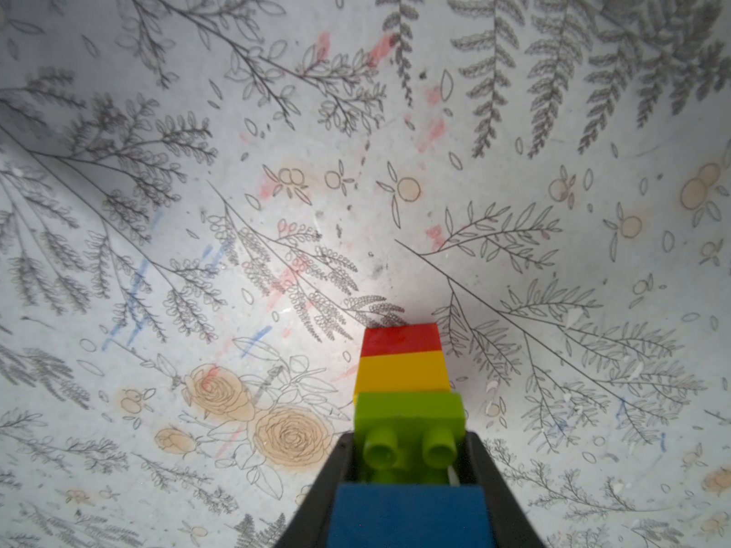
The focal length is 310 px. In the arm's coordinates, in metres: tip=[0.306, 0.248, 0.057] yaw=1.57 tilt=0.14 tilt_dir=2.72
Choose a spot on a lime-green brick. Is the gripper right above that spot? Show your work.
Lime-green brick: at (408, 410)
Spot straight below the gripper: (410, 448)
Error right in the image ≈ -0.001 m
Error up in the image ≈ 0.016 m
Image right, in the arm's axes = (cos(yaw), sin(yaw)) = (cos(1.57), sin(1.57)) = (0.001, 1.000)
Image up, in the arm's axes = (-sin(yaw), cos(yaw)) = (-1.000, 0.001)
Move = error right · image right + error up · image up = -0.001 · (0.001, 1.000) + 0.016 · (-1.000, 0.001) = (-0.016, -0.001) m
New position = tip + move = (0.306, 0.248) + (-0.016, -0.001) = (0.290, 0.247) m
Length of the move = √((-0.016)² + (-0.001)²) = 0.016 m
Lined up (within 0.02 m)? 0.016 < 0.02, so yes
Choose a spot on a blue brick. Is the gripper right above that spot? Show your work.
Blue brick: at (408, 513)
Spot straight below the gripper: (410, 448)
Error right in the image ≈ -0.002 m
Error up in the image ≈ 0.014 m (measured parallel to the ground, though from here the point appears below the landing spot)
Image right, in the arm's axes = (cos(yaw), sin(yaw)) = (cos(1.57), sin(1.57)) = (0.001, 1.000)
Image up, in the arm's axes = (-sin(yaw), cos(yaw)) = (-1.000, 0.001)
Move = error right · image right + error up · image up = -0.002 · (0.001, 1.000) + 0.014 · (-1.000, 0.001) = (-0.014, -0.002) m
New position = tip + move = (0.306, 0.248) + (-0.014, -0.002) = (0.292, 0.246) m
Length of the move = √((-0.014)² + (-0.002)²) = 0.014 m
Lined up (within 0.02 m)? 0.014 < 0.02, so yes
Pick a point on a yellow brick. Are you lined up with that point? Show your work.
Yellow brick: at (401, 375)
Spot straight below the gripper: (410, 448)
Error right in the image ≈ -0.002 m
Error up in the image ≈ 0.014 m
Image right, in the arm's axes = (cos(yaw), sin(yaw)) = (cos(1.57), sin(1.57)) = (0.001, 1.000)
Image up, in the arm's axes = (-sin(yaw), cos(yaw)) = (-1.000, 0.001)
Move = error right · image right + error up · image up = -0.002 · (0.001, 1.000) + 0.014 · (-1.000, 0.001) = (-0.014, -0.002) m
New position = tip + move = (0.306, 0.248) + (-0.014, -0.002) = (0.292, 0.246) m
Length of the move = √((-0.014)² + (-0.002)²) = 0.014 m
Lined up (within 0.02 m)? 0.014 < 0.02, so yes
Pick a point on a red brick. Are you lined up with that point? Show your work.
Red brick: at (399, 339)
Spot straight below the gripper: (410, 448)
Error right in the image ≈ -0.003 m
Error up in the image ≈ 0.015 m
Image right, in the arm's axes = (cos(yaw), sin(yaw)) = (cos(1.57), sin(1.57)) = (0.001, 1.000)
Image up, in the arm's axes = (-sin(yaw), cos(yaw)) = (-1.000, 0.001)
Move = error right · image right + error up · image up = -0.003 · (0.001, 1.000) + 0.015 · (-1.000, 0.001) = (-0.015, -0.003) m
New position = tip + move = (0.306, 0.248) + (-0.015, -0.003) = (0.291, 0.245) m
Length of the move = √((-0.015)² + (-0.003)²) = 0.015 m
Lined up (within 0.02 m)? 0.015 < 0.02, so yes
